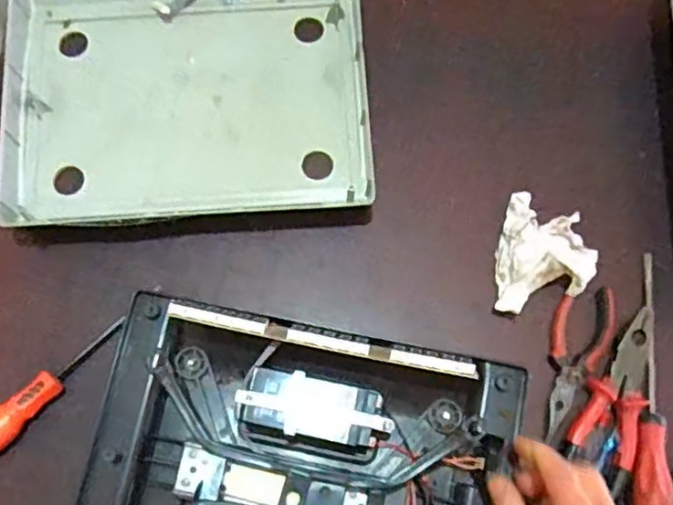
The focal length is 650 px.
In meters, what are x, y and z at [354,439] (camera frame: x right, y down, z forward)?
(0.014, 0.146, 0.492)

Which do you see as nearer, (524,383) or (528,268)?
(524,383)

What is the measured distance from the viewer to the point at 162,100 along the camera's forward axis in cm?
65.0

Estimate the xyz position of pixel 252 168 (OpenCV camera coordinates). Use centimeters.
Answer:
(-8.2, -7.9, 63.2)

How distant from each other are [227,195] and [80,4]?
0.875ft

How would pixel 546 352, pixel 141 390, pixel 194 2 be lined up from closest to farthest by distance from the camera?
pixel 141 390
pixel 546 352
pixel 194 2

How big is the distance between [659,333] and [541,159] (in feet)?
0.63

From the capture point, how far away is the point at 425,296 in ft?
1.98

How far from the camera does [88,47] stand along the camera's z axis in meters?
0.68

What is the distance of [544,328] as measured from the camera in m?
0.59

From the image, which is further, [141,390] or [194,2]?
[194,2]

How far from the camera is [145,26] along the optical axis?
2.235ft

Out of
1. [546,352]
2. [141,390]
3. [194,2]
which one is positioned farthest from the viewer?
[194,2]

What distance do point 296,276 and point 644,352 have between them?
0.31 meters

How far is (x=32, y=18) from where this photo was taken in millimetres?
679

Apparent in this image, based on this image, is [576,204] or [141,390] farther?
[576,204]

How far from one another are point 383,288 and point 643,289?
0.767ft

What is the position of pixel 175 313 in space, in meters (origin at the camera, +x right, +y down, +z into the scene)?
(-0.127, 0.049, 0.502)

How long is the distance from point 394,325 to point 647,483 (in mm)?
244

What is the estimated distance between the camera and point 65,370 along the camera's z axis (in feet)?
1.85

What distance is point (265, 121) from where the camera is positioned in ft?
2.13

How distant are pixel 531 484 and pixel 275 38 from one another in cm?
48.6

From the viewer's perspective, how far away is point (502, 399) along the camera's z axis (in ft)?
1.72
